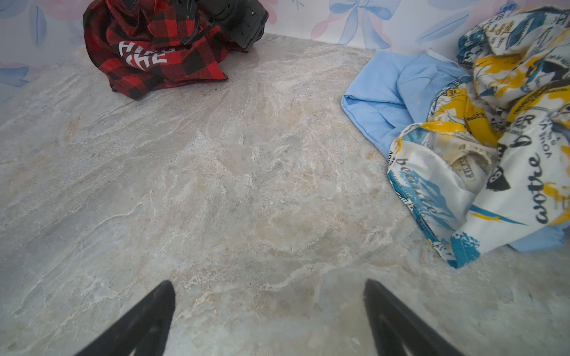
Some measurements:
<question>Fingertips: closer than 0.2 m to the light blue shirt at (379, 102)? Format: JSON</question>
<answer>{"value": false}</answer>
